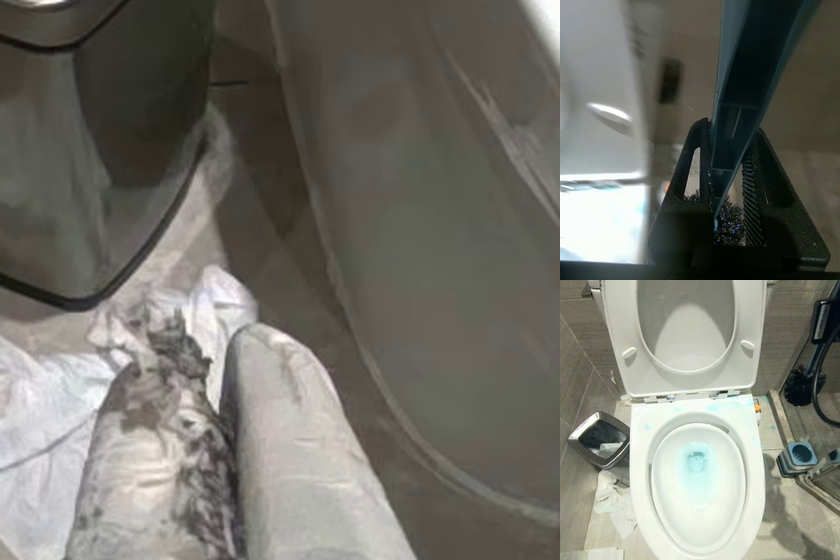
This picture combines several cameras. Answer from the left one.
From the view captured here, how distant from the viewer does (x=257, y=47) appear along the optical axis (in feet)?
2.96

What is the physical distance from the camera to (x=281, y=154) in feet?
2.82

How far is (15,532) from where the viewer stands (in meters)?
0.72

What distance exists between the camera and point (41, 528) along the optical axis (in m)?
0.72

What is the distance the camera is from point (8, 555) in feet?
2.36
